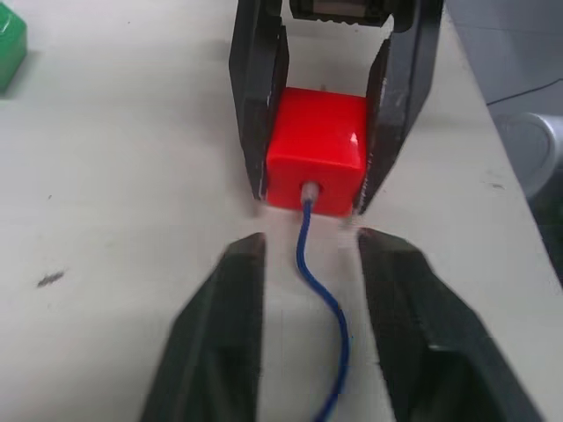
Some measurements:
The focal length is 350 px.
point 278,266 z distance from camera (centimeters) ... 10.9
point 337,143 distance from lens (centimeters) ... 9.9
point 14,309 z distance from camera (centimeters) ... 10.1
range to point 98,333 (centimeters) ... 9.8
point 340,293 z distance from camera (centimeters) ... 10.6
